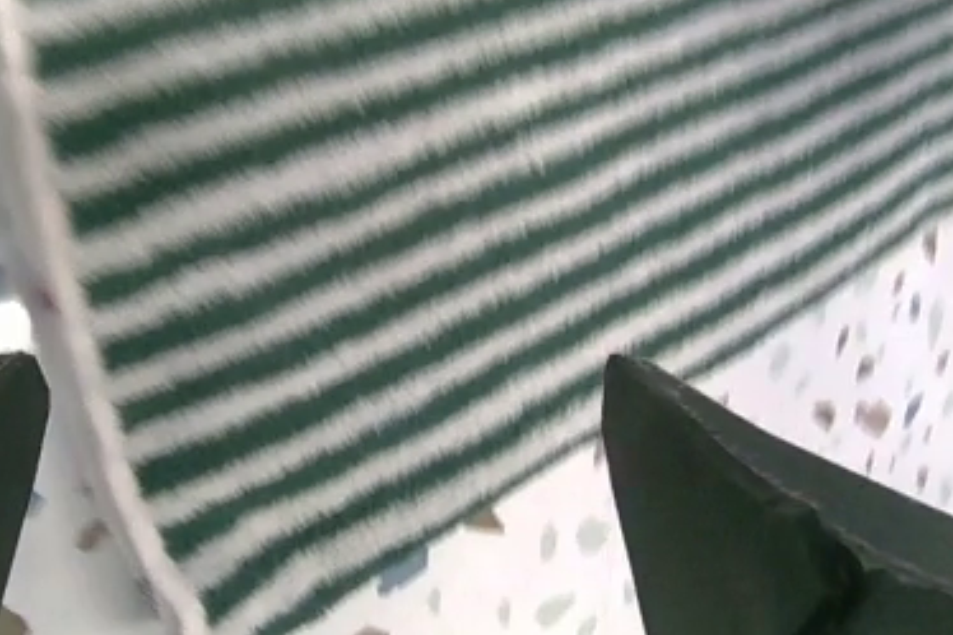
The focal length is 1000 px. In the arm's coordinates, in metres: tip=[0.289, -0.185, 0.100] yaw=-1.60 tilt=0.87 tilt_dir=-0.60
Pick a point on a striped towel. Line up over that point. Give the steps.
Striped towel: pixel (416, 110)
Going straight down, the gripper lands at: (142, 281)
Gap right in the picture ≈ 0.070 m
Gap up in the picture ≈ 0.034 m
Picture right, in the arm's axes = (cos(yaw), sin(yaw)) = (cos(-1.60), sin(-1.60)) = (-0.029, -1.000)
Picture up, in the arm's axes = (-sin(yaw), cos(yaw)) = (1.000, -0.029)
Move = gap right * picture right + gap up * picture up = 0.070 * (-0.029, -1.000) + 0.034 * (1.000, -0.029) = (0.032, -0.071) m
Goal = tip + move = (0.289, -0.185) + (0.032, -0.071) = (0.321, -0.256) m
Distance to move = sqrt(0.032^2 + (-0.071)^2) = 0.078 m
Lined up to begin with (within 0.02 m)? 0.078 >= 0.02, so no
